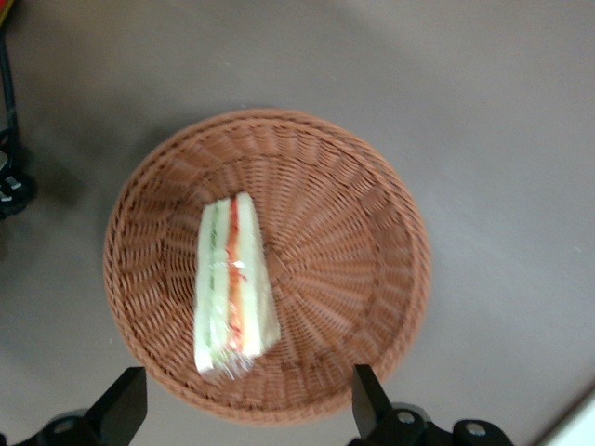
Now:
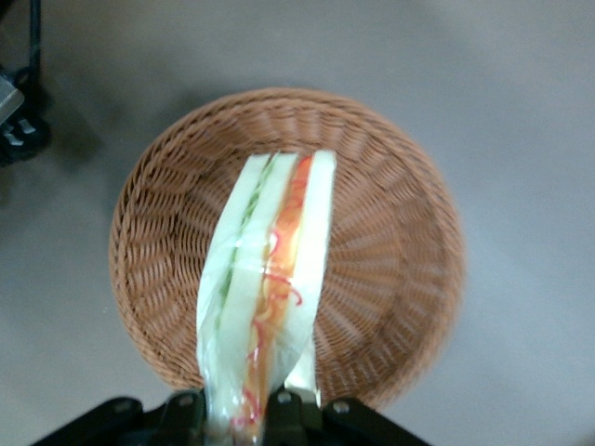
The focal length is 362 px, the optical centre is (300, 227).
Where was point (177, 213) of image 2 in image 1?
[162, 238]
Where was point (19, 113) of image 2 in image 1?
[4, 172]
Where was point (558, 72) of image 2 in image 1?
[482, 57]
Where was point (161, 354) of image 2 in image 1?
[167, 369]
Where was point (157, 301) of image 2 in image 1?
[156, 322]
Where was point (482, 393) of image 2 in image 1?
[472, 359]
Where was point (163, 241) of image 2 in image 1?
[153, 266]
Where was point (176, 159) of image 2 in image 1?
[152, 190]
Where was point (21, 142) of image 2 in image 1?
[10, 198]
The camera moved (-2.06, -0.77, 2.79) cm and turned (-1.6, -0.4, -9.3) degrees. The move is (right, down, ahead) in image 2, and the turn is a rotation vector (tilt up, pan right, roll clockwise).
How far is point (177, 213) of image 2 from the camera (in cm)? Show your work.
Same point in image 1: (162, 238)
Lens distortion: small
Without the rotation = (162, 238) rotated by (1.6, 0.4, 9.3) degrees = (166, 206)
Disparity in x = 166 − 177 = -11 px
Pixels from centre = 166 − 300 = -134 px
Depth = (focal length × move right − pixels from centre × move ahead) ÷ disparity = (362 × (-2.06) − (-134) × 2.79) ÷ (-11) = (-745.72 − (-373.86)) ÷ (-11) = -371.86 ÷ (-11) = 33.8 cm
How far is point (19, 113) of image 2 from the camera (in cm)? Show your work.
Same point in image 1: (4, 172)
Lens distortion: small
Without the rotation = (4, 172) rotated by (1.6, 0.4, 9.3) degrees = (20, 115)
Disparity in y = 115 − 113 = 2 px, too small to triangulate
Depth ≈ 29.7 cm
